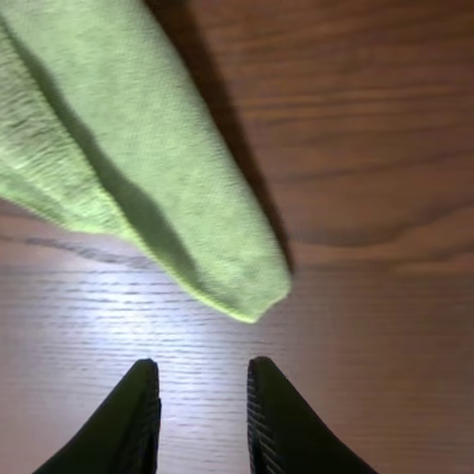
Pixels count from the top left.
In the wrist camera view, aligning the jaws with the cloth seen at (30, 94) takes a move of 71 millimetres left and 51 millimetres up.
